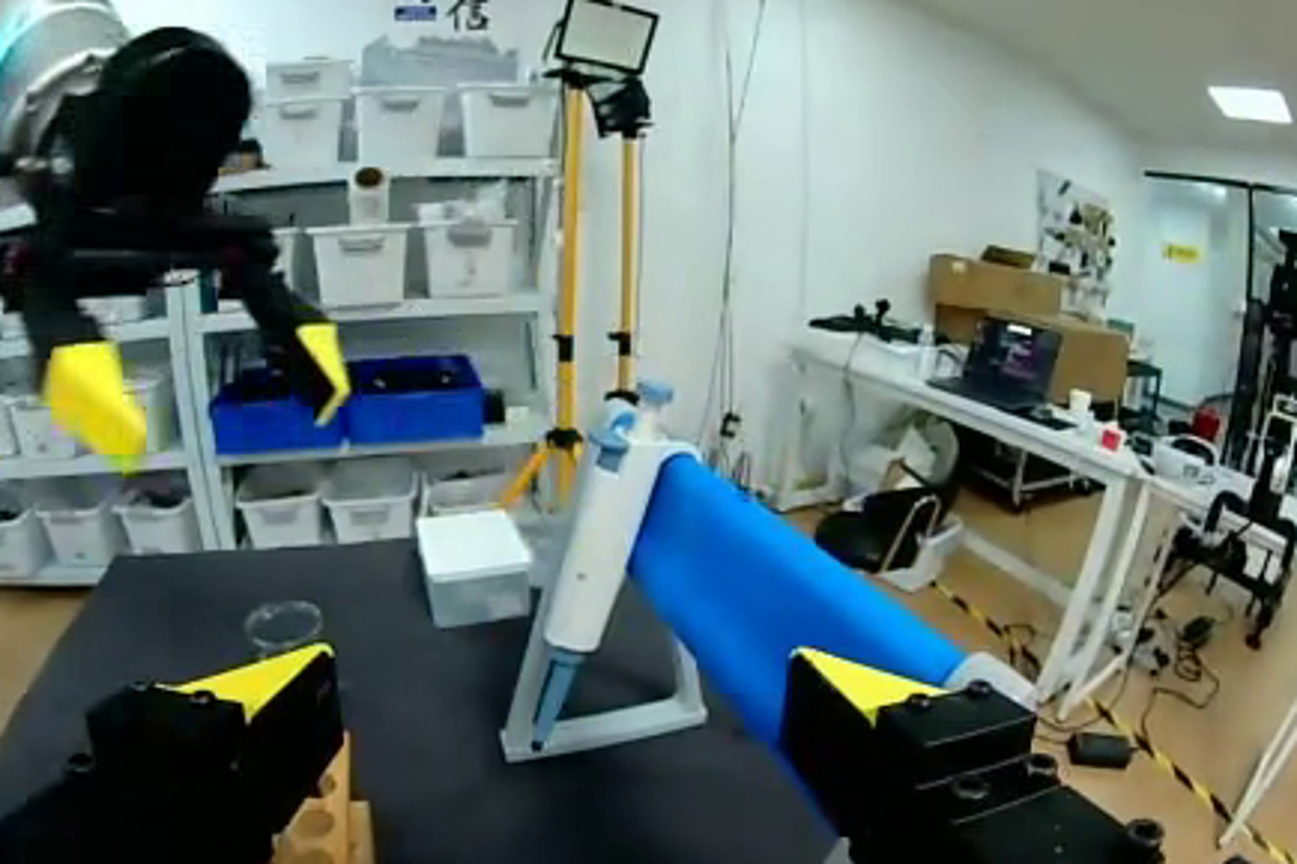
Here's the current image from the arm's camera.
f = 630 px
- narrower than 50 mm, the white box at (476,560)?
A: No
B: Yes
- A
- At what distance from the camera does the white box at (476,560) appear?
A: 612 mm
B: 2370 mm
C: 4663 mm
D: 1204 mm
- A
